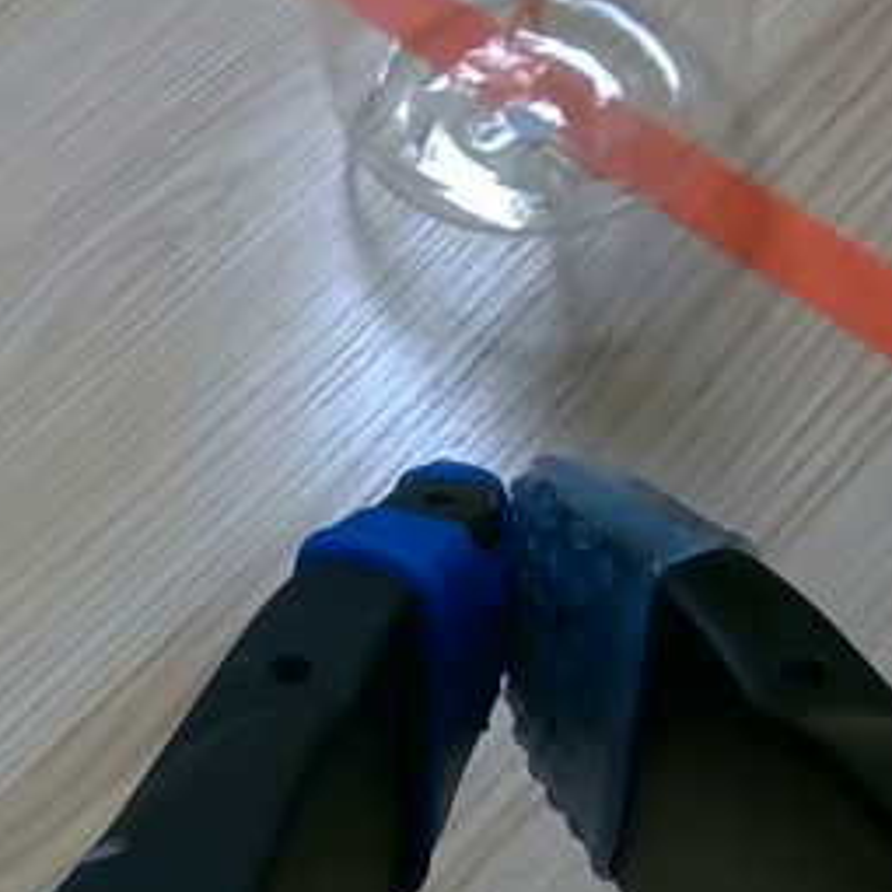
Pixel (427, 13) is 0.063 m above the table.
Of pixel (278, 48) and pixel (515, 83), pixel (515, 83) is higher.
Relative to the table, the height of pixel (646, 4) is 0.057 m.
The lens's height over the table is 0.253 m.
